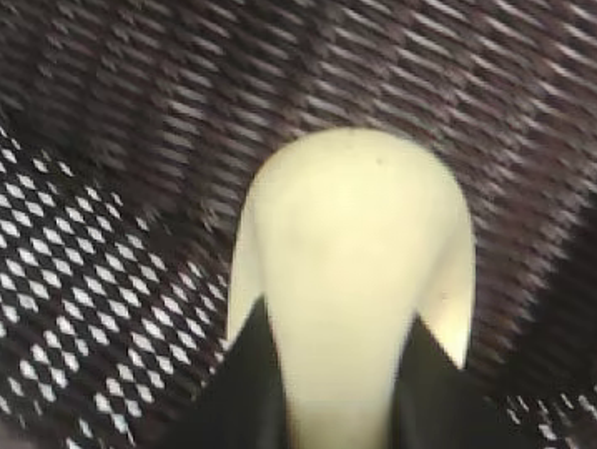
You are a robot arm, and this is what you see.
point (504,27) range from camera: 0.235 meters
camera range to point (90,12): 0.258 meters
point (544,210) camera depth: 0.246 meters
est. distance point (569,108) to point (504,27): 0.029 meters
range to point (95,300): 0.246 meters
